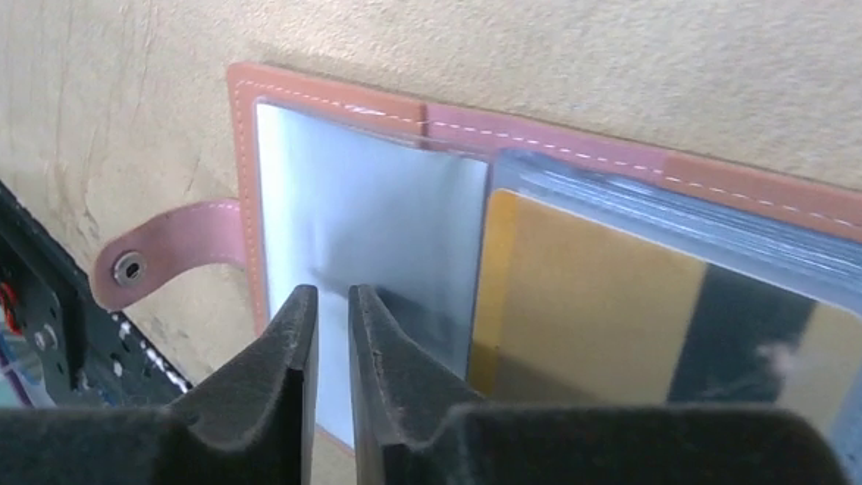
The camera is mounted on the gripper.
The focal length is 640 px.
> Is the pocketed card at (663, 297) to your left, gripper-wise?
nope
